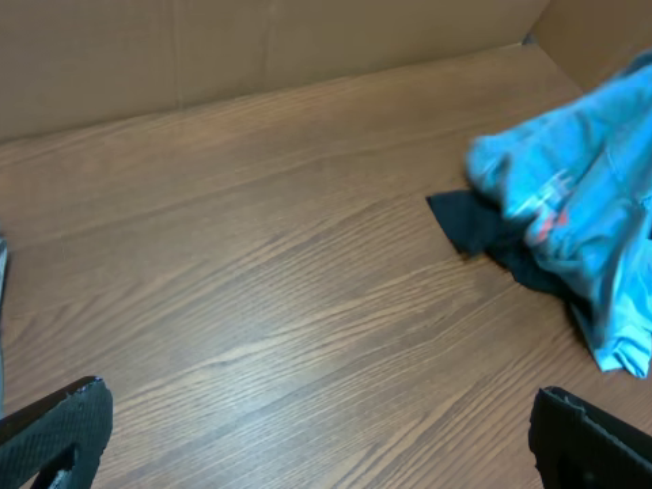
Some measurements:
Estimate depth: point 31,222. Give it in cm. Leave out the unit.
52.5
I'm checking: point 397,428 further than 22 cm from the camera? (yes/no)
yes
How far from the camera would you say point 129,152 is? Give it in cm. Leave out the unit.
60.6
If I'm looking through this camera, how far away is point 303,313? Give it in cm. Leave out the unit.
54.9
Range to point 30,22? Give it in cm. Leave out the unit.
46.7
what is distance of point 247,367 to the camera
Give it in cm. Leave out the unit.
50.0
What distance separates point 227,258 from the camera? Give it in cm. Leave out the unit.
56.1
